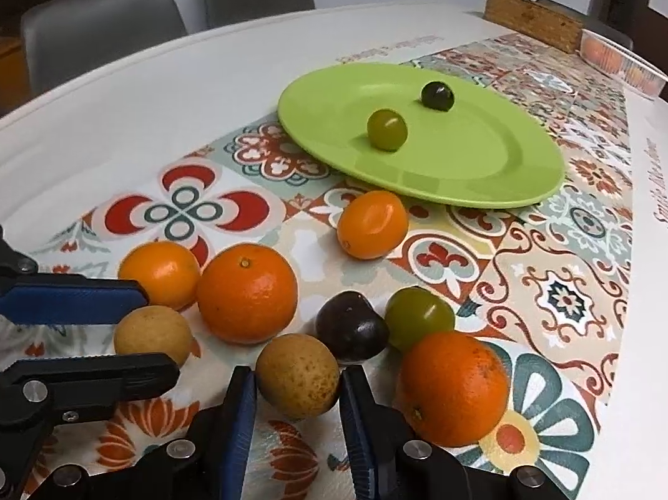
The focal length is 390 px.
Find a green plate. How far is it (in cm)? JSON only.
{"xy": [480, 156], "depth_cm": 25.0}
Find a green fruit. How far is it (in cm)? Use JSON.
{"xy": [419, 316], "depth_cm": 13.9}
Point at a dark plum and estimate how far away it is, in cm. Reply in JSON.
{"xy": [350, 327], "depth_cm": 13.8}
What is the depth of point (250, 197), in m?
0.219
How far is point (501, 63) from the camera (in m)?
0.457
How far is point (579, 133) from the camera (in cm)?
31.8
